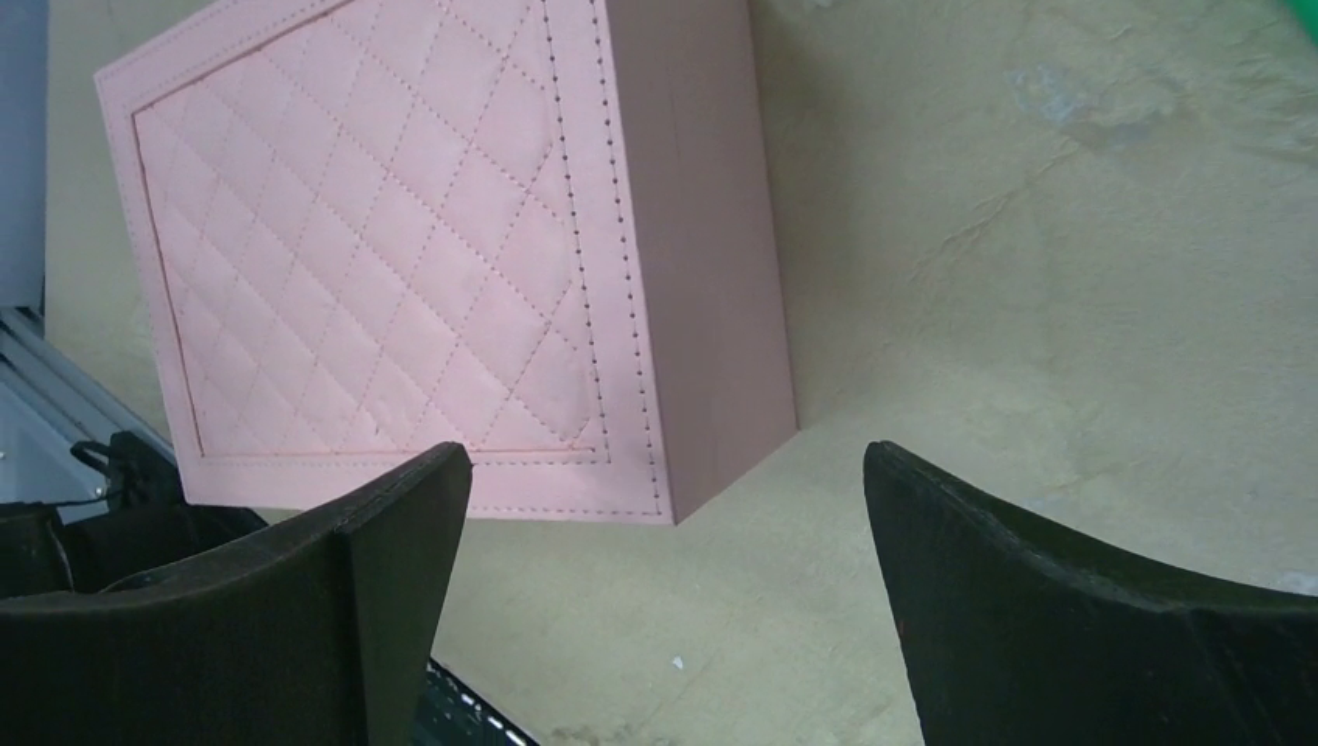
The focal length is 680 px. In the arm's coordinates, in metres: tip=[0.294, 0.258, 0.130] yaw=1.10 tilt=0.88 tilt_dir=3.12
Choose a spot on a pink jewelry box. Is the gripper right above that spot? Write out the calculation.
Pink jewelry box: at (446, 182)
Going straight down, the gripper lands at: (812, 388)
Error right in the image: about -0.072 m
Error up in the image: about 0.065 m
Image right, in the arm's axes = (cos(yaw), sin(yaw)) = (cos(1.10), sin(1.10)) = (0.454, 0.891)
Image up, in the arm's axes = (-sin(yaw), cos(yaw)) = (-0.891, 0.454)
Move = error right * image right + error up * image up = -0.072 * (0.454, 0.891) + 0.065 * (-0.891, 0.454) = (-0.091, -0.035) m
Goal = tip + move = (0.294, 0.258) + (-0.091, -0.035) = (0.203, 0.223) m
Distance to move = sqrt((-0.091)^2 + (-0.035)^2) = 0.097 m
Lined up (within 0.02 m)? 0.097 >= 0.02, so no
